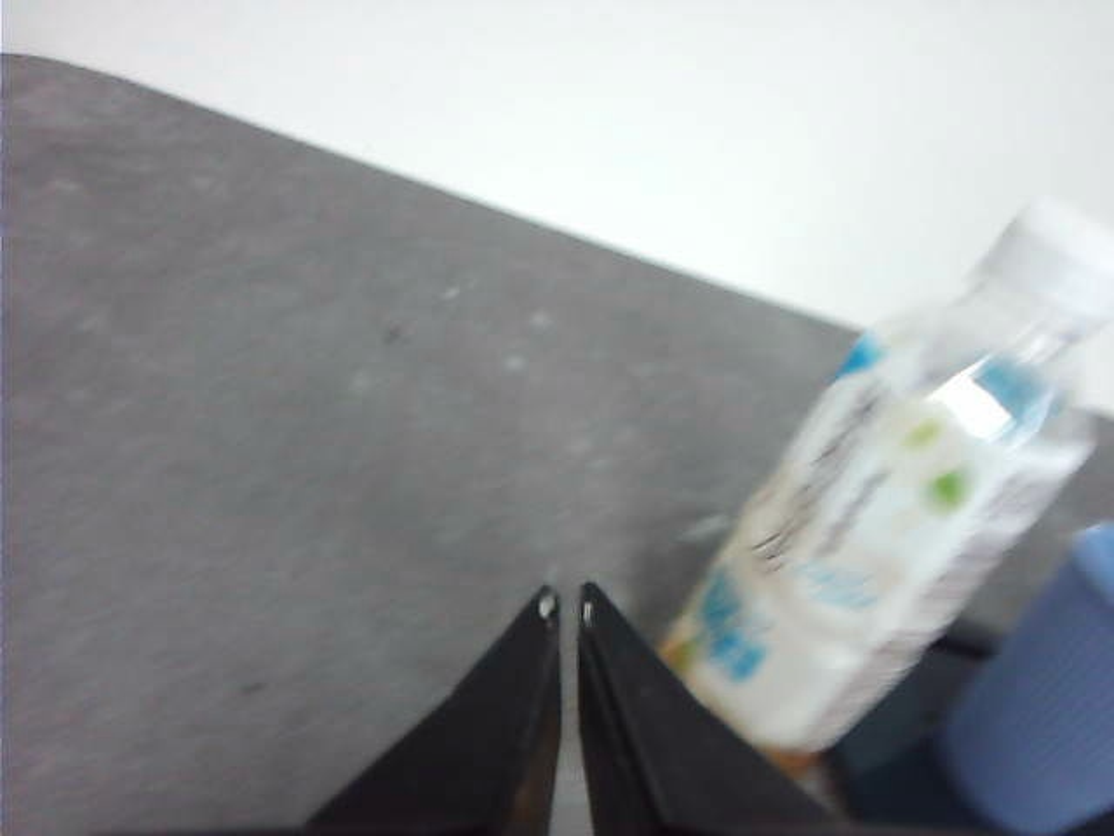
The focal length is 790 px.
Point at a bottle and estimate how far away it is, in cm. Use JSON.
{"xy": [946, 434], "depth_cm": 19.3}
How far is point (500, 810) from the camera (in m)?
0.07
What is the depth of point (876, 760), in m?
0.32
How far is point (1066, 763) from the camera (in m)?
0.30
